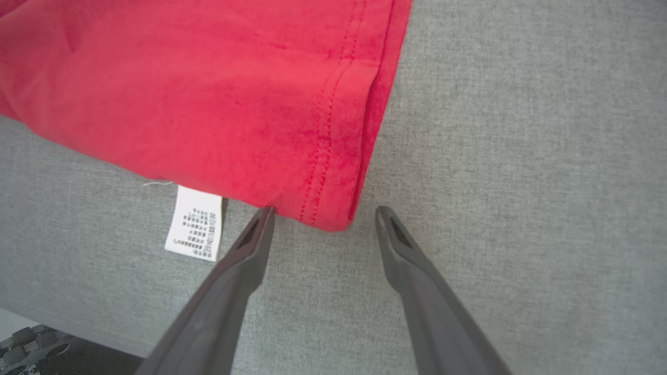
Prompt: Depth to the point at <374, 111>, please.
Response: 10.6 cm

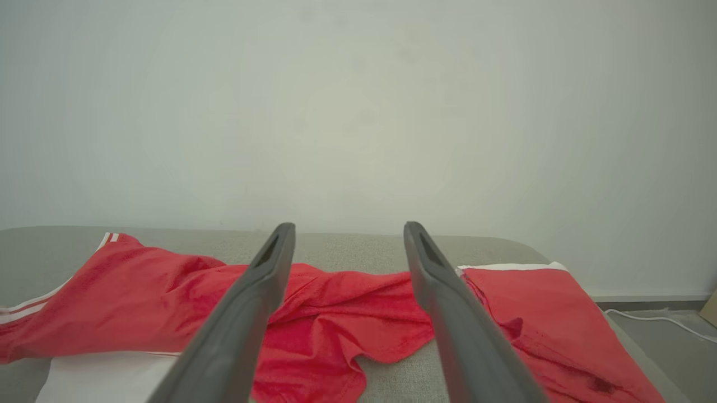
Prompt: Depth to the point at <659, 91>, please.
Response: 53.3 cm

